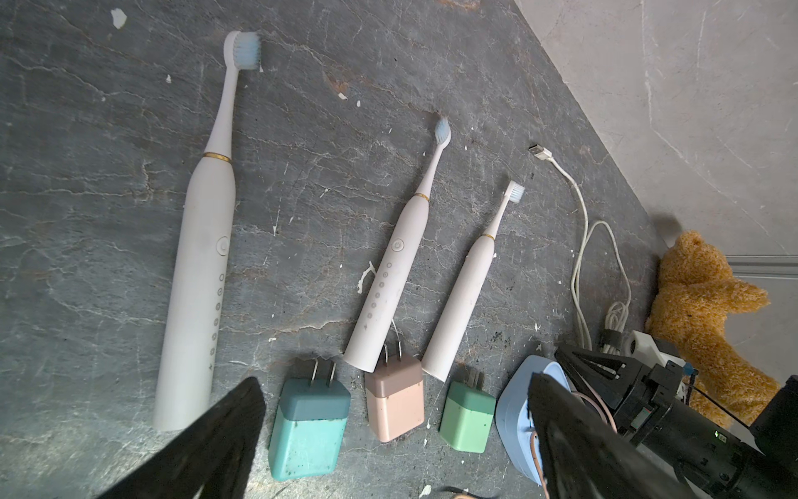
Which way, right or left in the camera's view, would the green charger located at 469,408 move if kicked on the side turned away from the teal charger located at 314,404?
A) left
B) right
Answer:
A
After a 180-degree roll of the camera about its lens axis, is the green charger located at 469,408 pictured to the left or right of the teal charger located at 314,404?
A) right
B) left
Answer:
B
